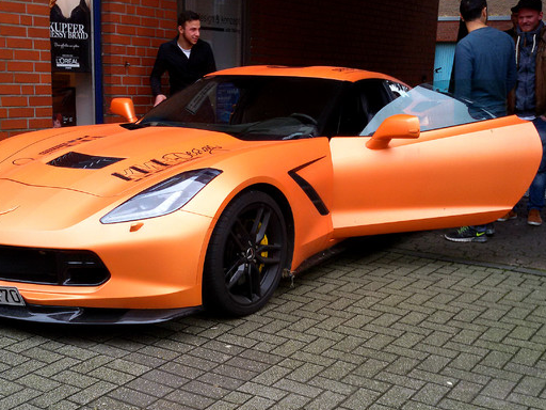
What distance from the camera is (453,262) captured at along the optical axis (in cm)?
574

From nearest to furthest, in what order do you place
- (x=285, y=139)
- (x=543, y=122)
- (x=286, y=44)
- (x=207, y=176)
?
(x=207, y=176) < (x=285, y=139) < (x=543, y=122) < (x=286, y=44)

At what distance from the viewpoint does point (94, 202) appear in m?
3.76

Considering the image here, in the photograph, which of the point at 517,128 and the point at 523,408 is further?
the point at 517,128

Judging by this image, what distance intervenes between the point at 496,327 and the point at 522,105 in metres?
3.33

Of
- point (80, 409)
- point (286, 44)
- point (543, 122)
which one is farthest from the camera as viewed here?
point (286, 44)

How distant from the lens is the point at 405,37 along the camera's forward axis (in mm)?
14470

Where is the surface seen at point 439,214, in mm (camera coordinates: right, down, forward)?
(1194, 65, 5267)

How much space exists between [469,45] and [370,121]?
1.63m

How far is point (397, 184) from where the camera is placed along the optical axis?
200 inches

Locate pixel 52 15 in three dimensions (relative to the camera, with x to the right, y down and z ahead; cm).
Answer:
(-224, -193, 742)

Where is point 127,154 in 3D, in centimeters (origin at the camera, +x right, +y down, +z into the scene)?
(-86, -30, 429)

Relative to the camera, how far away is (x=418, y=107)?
17.8 feet

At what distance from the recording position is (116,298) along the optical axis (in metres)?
3.64

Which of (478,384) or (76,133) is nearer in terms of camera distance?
(478,384)

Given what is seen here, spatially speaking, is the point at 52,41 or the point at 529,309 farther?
the point at 52,41

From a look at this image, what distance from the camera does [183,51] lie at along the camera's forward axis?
24.3 feet

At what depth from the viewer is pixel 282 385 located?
334 cm

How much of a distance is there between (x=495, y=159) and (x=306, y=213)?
157 centimetres

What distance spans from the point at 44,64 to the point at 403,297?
4.29 metres

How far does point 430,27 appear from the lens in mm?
15701

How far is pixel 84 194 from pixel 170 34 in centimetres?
497

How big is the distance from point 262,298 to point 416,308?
0.98 metres
